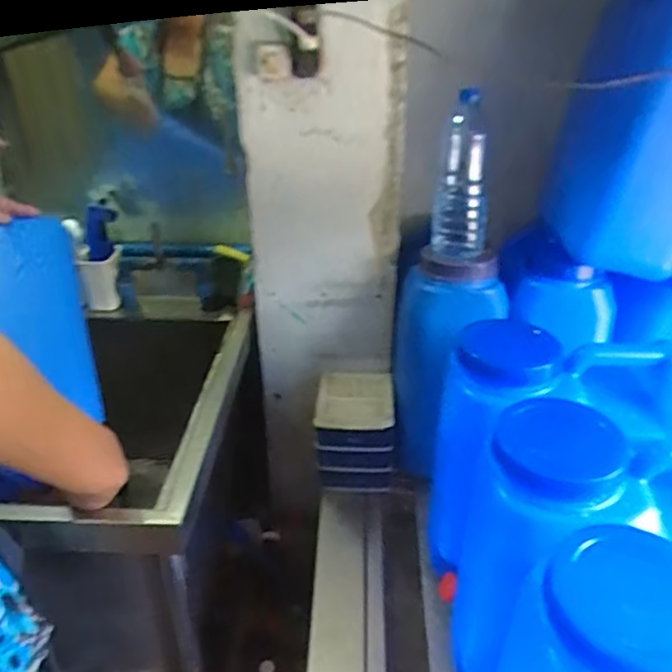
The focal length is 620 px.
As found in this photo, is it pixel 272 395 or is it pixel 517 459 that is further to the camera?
pixel 272 395

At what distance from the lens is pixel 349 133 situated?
96.8 centimetres

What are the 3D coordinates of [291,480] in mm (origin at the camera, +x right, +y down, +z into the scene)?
(-91, 299, 1273)

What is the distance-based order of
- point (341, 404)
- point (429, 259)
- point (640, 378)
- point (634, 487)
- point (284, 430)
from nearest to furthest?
point (634, 487) < point (640, 378) < point (429, 259) < point (341, 404) < point (284, 430)

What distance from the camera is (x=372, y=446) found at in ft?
3.506

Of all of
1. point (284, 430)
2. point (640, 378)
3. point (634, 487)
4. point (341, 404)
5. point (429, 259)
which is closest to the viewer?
point (634, 487)

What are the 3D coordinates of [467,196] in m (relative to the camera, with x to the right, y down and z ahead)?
(0.189, -0.201, 0.887)

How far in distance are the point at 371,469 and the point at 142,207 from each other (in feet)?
2.549

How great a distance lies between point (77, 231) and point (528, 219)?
889mm

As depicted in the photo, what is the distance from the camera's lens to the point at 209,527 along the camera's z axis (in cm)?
127.0

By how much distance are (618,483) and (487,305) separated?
1.408 feet

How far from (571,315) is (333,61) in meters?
0.518

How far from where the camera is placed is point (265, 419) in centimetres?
122.0

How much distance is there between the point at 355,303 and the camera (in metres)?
1.103

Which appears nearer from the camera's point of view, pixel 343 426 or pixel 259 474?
pixel 343 426

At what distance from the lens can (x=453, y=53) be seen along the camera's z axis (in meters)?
0.933

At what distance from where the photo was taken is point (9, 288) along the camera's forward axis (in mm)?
980

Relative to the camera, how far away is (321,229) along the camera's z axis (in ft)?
3.446

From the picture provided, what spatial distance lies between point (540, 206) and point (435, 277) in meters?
0.262

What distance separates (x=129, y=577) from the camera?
87.1 centimetres

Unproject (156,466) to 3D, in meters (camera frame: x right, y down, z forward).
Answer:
(-0.406, 0.294, 1.387)

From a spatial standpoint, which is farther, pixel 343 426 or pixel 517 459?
pixel 343 426

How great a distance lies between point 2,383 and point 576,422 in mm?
532
